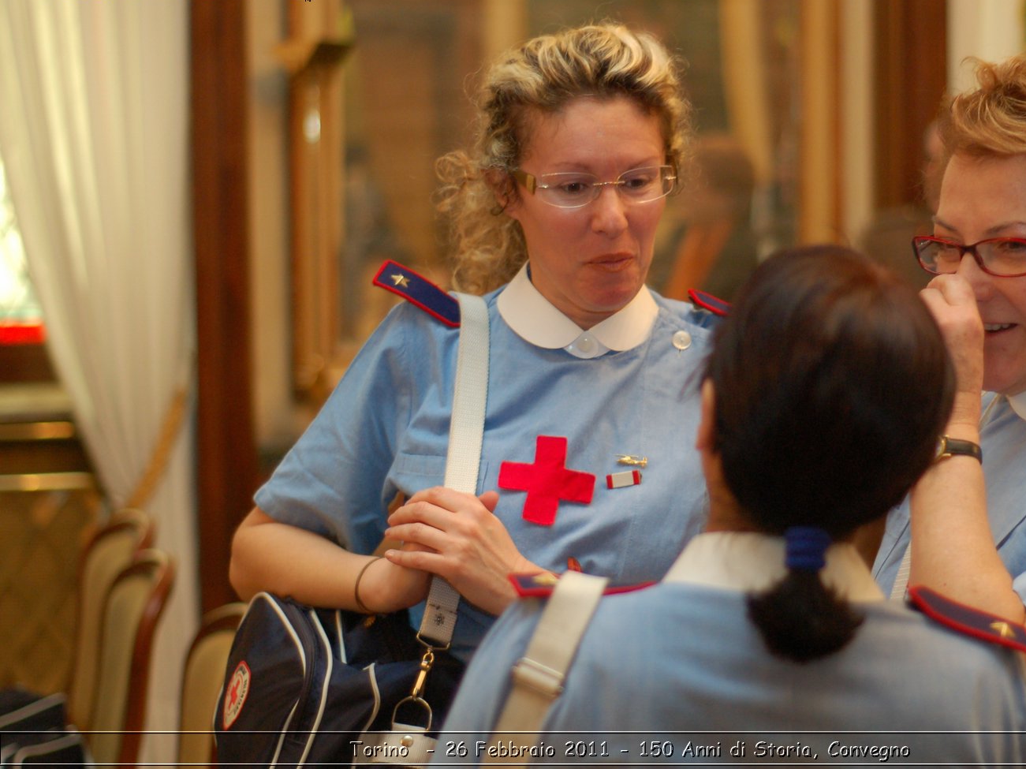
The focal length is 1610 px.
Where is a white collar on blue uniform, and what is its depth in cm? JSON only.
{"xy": [763, 566], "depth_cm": 110.8}
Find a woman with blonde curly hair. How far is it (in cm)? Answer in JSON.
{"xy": [544, 363], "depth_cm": 149.7}
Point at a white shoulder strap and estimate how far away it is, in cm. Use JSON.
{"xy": [460, 447], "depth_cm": 143.5}
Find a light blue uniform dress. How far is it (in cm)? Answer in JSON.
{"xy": [524, 408], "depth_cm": 148.0}
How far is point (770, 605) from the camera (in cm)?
107.0
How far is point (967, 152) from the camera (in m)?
1.43
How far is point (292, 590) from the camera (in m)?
1.45
